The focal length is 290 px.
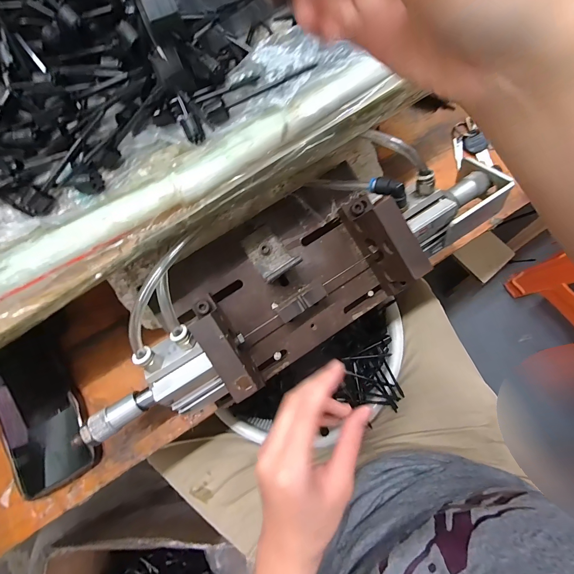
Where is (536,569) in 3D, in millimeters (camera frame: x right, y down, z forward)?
(143, 162, 168)

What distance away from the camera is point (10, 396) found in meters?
0.328

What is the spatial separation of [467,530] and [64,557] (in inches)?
28.38

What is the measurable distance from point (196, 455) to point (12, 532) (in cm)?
20.4

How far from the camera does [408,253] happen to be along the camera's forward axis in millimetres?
242

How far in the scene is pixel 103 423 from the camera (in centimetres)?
24.3

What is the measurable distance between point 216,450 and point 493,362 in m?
0.886

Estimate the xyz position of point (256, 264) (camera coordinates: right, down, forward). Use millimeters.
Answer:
(-31, -22, 292)

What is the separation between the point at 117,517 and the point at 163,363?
22.50 inches

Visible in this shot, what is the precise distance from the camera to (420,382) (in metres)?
0.462

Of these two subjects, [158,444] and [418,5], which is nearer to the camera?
[418,5]

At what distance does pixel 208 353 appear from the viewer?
22.4 cm

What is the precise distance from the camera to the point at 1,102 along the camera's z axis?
21.2 cm

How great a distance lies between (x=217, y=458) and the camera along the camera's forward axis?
1.448ft

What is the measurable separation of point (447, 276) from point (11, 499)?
3.724 ft

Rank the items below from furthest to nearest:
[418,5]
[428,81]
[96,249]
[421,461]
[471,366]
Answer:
1. [471,366]
2. [421,461]
3. [96,249]
4. [428,81]
5. [418,5]

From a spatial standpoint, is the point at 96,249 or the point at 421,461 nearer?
the point at 96,249

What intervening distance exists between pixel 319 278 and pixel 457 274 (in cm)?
89.2

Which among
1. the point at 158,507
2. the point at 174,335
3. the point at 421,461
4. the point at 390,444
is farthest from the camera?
the point at 158,507

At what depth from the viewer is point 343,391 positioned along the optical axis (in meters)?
0.469

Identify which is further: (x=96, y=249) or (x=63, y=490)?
(x=63, y=490)

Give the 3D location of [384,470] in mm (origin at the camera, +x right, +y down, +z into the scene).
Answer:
(119, 225, 360)

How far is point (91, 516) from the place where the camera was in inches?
22.17
